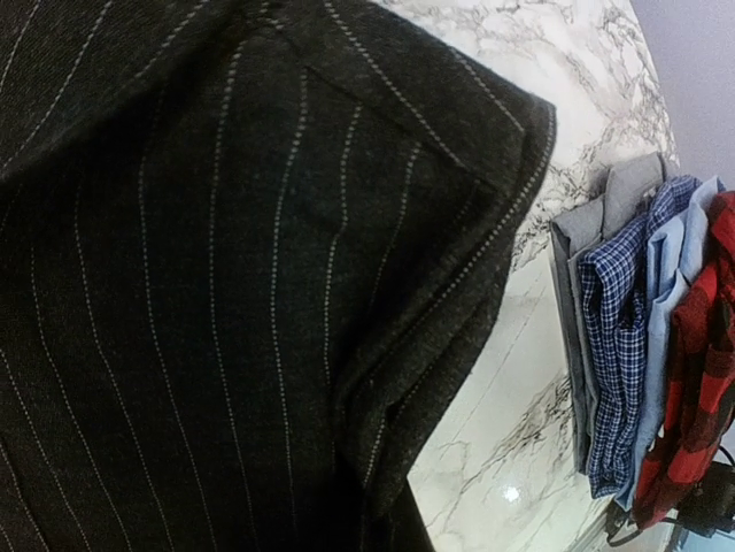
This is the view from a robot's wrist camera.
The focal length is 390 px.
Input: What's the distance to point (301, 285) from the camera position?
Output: 12.3 cm
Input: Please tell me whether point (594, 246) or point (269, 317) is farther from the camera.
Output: Point (594, 246)
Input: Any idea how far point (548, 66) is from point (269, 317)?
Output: 25.1 cm
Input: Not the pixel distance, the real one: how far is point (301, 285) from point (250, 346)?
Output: 2.8 cm
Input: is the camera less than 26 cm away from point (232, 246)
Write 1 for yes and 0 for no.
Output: 1
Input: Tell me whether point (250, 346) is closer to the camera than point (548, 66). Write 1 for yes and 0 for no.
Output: 1
